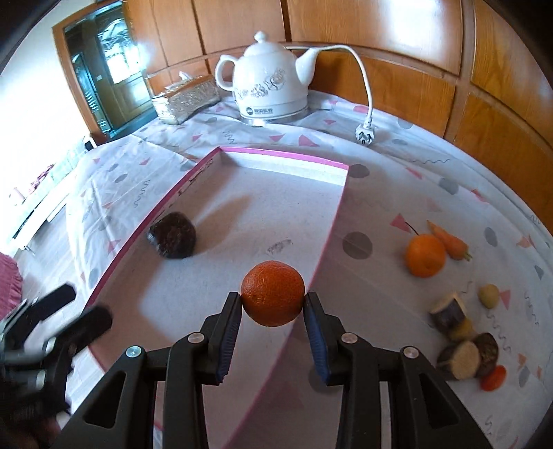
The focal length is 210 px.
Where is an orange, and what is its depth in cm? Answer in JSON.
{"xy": [273, 289], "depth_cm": 11.2}
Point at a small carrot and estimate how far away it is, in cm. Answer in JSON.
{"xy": [453, 250], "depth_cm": 16.5}
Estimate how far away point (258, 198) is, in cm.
24.0
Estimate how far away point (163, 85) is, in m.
0.835
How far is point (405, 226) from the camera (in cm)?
19.9
